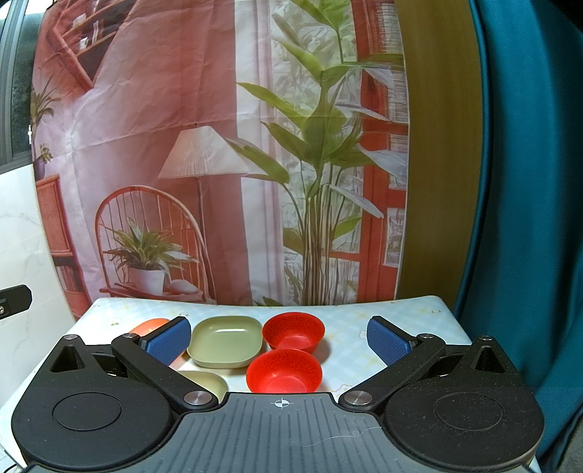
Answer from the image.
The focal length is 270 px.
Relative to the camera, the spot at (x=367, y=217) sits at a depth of 61 centimetres.
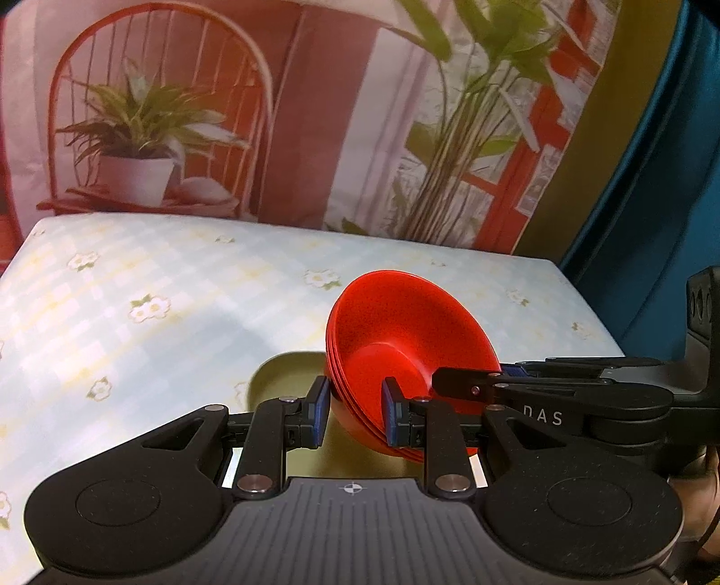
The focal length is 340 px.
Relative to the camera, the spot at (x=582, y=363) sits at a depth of 18 centimetres.
